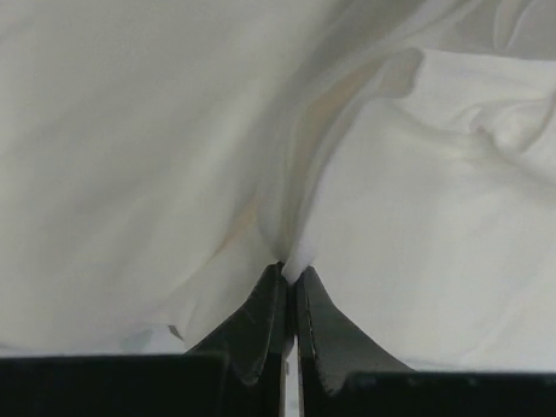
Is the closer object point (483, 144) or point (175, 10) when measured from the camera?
point (175, 10)

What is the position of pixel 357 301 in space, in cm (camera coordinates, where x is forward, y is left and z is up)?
(21.8, -3.7, -4.3)

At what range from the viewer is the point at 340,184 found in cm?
20.4

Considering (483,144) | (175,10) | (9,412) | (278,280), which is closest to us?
(9,412)

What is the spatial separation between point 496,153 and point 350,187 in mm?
68

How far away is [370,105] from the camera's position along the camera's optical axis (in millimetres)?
190

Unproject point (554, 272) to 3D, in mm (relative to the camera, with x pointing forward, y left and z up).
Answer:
(237, -143, -33)

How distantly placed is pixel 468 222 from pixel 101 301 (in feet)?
0.549

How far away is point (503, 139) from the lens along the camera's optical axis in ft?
0.659

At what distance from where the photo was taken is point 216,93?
0.590 feet

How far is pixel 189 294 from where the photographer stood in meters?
0.190

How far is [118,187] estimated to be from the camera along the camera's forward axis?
182mm

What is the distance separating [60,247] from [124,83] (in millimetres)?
66

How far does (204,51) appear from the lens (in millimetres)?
178

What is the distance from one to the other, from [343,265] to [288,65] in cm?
9.0

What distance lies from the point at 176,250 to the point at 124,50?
7.6 cm

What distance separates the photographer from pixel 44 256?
18.2 cm

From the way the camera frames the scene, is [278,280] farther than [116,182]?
No

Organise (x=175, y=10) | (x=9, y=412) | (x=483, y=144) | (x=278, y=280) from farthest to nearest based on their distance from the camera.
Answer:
(x=483, y=144) > (x=175, y=10) > (x=278, y=280) > (x=9, y=412)

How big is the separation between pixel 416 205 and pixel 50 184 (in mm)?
153

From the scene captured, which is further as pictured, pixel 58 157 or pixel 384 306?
pixel 384 306

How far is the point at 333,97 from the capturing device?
7.09 inches

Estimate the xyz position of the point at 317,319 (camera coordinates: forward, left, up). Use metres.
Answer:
(0.097, -0.008, -0.023)
